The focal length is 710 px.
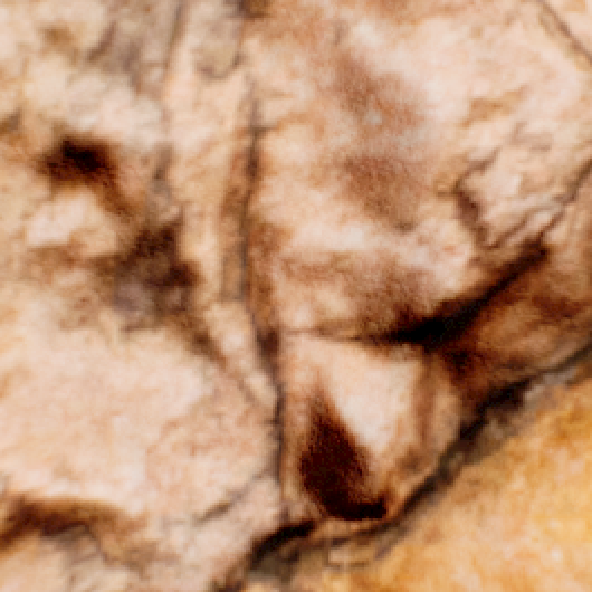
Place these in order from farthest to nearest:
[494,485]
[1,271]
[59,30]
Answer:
[494,485]
[1,271]
[59,30]

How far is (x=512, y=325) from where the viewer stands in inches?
185

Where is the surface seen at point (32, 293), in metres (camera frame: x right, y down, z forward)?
(-1.61, -0.05, 4.56)

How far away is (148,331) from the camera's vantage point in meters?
4.65

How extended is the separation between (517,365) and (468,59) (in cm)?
203

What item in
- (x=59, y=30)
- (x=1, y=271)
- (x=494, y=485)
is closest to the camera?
(x=59, y=30)

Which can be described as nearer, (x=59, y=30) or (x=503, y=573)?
(x=59, y=30)

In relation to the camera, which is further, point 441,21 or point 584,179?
point 584,179

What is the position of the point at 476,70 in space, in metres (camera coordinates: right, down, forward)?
(1.15, -1.44, 4.33)

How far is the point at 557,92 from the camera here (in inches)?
173

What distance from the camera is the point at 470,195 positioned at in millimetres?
4517

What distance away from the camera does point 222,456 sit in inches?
193

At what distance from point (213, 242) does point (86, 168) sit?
34.7 inches

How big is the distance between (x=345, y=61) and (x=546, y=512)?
3228 millimetres

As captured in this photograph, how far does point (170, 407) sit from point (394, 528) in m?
1.70

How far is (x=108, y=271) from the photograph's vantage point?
4.54 metres

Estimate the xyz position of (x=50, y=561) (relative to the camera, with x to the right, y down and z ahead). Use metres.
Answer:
(-1.54, 1.65, 4.87)

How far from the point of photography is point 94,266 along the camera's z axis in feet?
14.8

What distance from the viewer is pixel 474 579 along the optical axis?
4759mm

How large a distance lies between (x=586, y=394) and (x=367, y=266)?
66.4 inches

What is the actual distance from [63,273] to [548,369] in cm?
317

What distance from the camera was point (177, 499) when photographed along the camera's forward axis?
16.3 ft
